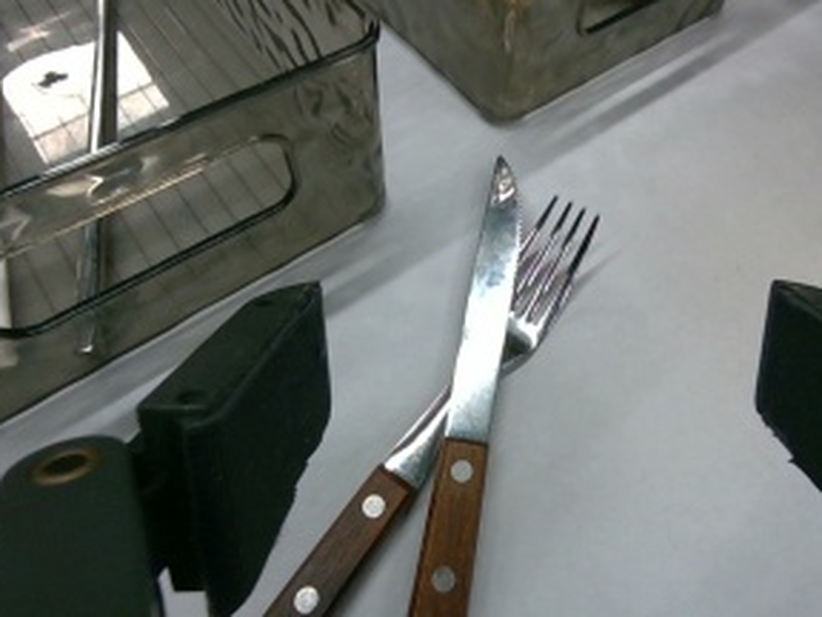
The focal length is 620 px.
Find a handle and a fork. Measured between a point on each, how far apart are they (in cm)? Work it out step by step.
Handle: pixel (452, 524), depth ≈ 16.3 cm
Fork: pixel (381, 501), depth ≈ 16.6 cm
Difference across the image ≈ 2.0 cm
Depth difference = 16.6 - 16.3 = 0.3 cm
Straight-line distance = sqrt(difference across the image^2 + depth difference^2) = sqrt(2.0^2 + 0.3^2) = 2.0 cm
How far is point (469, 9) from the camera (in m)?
0.222
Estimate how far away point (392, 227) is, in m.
0.224
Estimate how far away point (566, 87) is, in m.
0.261
